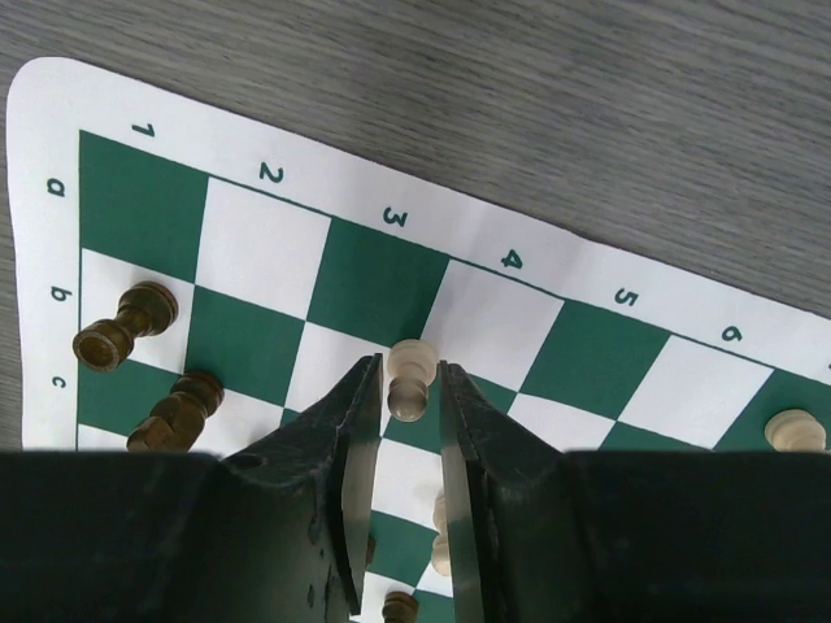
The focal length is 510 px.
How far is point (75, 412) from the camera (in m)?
0.188
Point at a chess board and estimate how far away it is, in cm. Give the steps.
Location: (304, 256)
Edges: (15, 252), (698, 275)
Size in the image = √((698 - 15)² + (275 - 252)²) = 683 px
True size ≈ 21.2 cm
Depth = focal length × true size / size in the image = 510 × 21.2 / 683 = 15.8 cm
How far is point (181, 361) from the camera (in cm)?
17.4
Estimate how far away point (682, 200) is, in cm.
14.1
